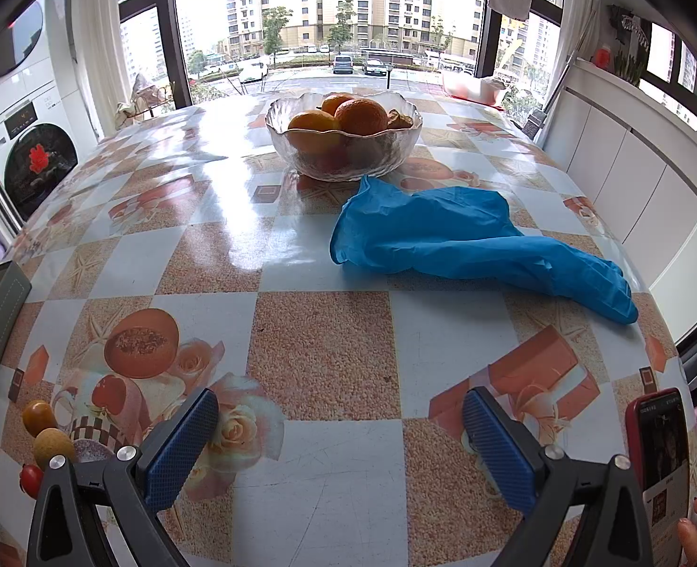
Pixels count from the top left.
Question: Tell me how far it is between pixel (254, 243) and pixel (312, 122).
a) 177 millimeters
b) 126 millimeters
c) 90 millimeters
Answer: c) 90 millimeters

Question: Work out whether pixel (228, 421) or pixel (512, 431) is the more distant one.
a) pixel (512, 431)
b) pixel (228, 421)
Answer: b) pixel (228, 421)

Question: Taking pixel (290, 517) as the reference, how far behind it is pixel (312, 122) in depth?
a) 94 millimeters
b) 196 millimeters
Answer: a) 94 millimeters

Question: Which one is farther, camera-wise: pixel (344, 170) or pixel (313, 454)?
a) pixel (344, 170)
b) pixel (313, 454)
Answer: a) pixel (344, 170)

